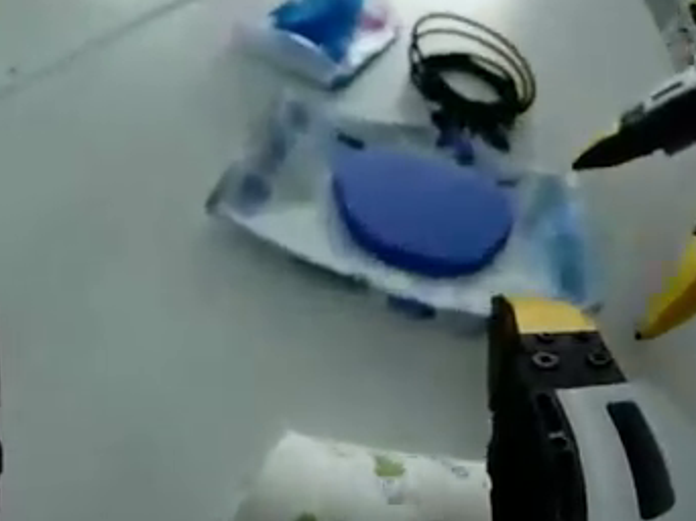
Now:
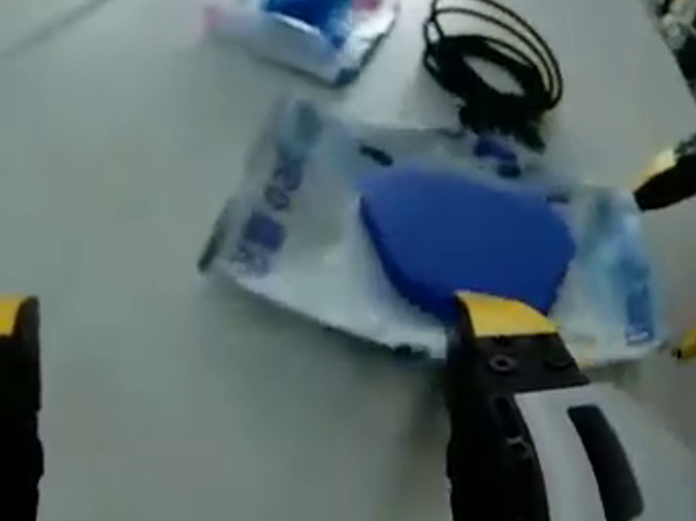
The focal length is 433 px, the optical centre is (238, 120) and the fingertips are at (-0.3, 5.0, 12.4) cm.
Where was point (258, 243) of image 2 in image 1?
[250, 196]
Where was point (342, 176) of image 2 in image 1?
[321, 155]
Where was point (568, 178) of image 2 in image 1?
[521, 167]
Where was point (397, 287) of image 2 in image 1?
[357, 238]
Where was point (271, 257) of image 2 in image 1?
[260, 206]
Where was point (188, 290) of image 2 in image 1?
[195, 228]
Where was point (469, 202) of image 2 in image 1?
[425, 181]
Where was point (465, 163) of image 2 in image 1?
[427, 152]
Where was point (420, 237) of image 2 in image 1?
[379, 204]
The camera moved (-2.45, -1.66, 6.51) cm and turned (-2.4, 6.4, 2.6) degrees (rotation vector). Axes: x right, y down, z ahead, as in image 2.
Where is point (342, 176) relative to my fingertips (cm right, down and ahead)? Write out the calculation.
Same point in image 1: (321, 155)
Lens distortion: small
With the camera's turn undone = (321, 155) rotated by (2.4, -6.4, -2.6) degrees = (273, 134)
Shift in x = 273 − 342 = -69 px
Pixels from centre = 273 − 238 = 35 px
Depth = (focal length × move right − pixels from centre × move ahead) / shift = (433 × (-2.45) − 35 × 6.51) / (-69) = (-1060.85 − 227.85) / (-69) = -1288.7 / (-69) = 18.7 cm
Right of the camera = (x − centre x) × depth / focal length = (342 − 238) × 18.7 / 433 = 4.5 cm
Down from the camera = (y − centre y) × depth / focal length = (176 − 120) × 18.7 / 433 = 2.4 cm
Offset = (right, down, depth) − fingertips = (4.5, 2.4, 18.7) − (-0.3, 5.0, 12.4) = (4.8, -2.6, 6.3) cm
Between the fingers? no
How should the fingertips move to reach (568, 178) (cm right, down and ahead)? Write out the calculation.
Same point in image 1: (521, 167)
Lens distortion: too large to triangulate
Depth ≈ 18.1 cm
Right of the camera ≈ 17.7 cm
Down from the camera ≈ 3.1 cm
Offset = (right, down, depth) − fingertips = (17.7, 3.1, 18.1) − (-0.3, 5.0, 12.4) = (18.0, -1.9, 5.7) cm
Between the fingers? no
